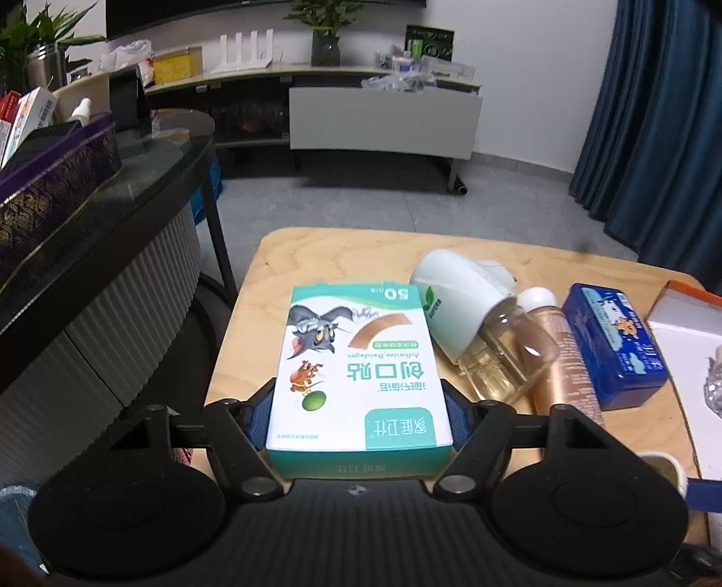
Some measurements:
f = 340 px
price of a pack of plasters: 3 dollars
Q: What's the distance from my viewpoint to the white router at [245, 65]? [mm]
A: 947 millimetres
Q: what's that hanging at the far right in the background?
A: it's a dark blue curtain.
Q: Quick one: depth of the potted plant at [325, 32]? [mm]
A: 834 millimetres
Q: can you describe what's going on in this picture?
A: a black gripper is holding a white and teal box with cartoon characters on it, over a light wooden surface with a mug, a clear container, a bottle and a blue box. behind it is a living room with a low cabinet against a pale wall and a dark blue curtain on the right. a dark table with a patterned box on it stands on the left.
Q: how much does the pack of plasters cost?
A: 3 dollars
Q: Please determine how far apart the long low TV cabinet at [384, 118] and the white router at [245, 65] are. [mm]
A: 598 millimetres
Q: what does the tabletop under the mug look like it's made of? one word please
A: wood
